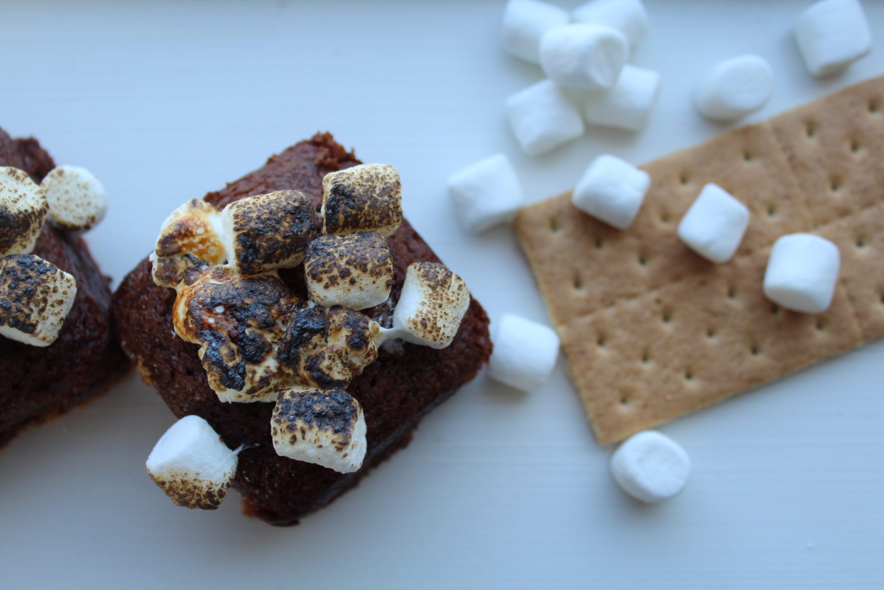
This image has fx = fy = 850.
**Question:** Under 80 mm from the camera, the brownie near (374, 388)? (yes/no)
**Answer:** no

**Question:** need distance the white mini marshmallow near (193, 464) to the brownie near (374, 388)
Measure in millimeters. Tell me briefly.
**Answer:** Somewhere around 37 mm.

**Question:** Distance of the white mini marshmallow near (193, 464) from the lens? Measure in millimeters. Tell me briefly.
**Answer:** Looks like 162 mm.

**Question:** depth of point (484, 423)
Measure in millimeters. Tell me briefly.
**Answer:** Close to 207 mm.

**Question:** How far does point (502, 272) lie from the point of view of this shot? Measure in millimeters. Tell me briefly.
**Answer:** Somewhere near 210 mm.

**Question:** I'd like the distance from the camera to point (724, 234). Measure in millimeters. Tell me briefly.
**Answer:** The camera is 201 mm from point (724, 234).

**Question:** How far are point (502, 272) and point (484, 423) from each other? Measure in millimeters. Tell me briefly.
**Answer:** It's about 37 mm.

**Question:** how about point (475, 43), is it farther than 500 mm from the camera
(yes/no)
**Answer:** no

